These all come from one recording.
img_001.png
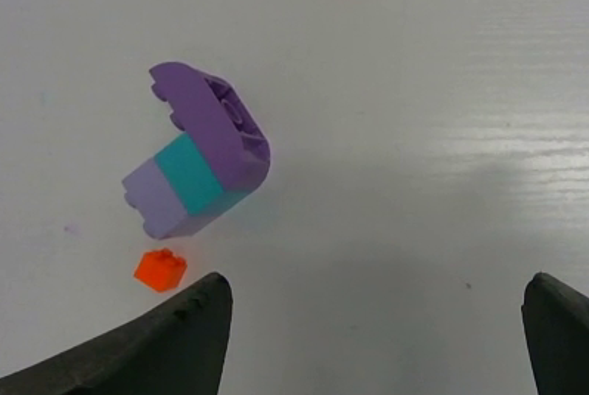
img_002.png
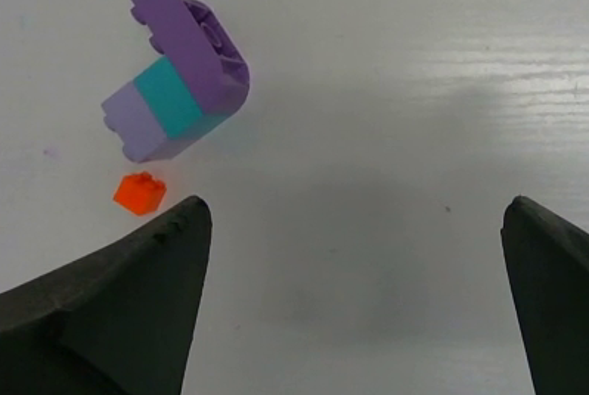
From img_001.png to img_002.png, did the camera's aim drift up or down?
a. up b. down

b. down

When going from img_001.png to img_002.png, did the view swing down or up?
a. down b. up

a. down

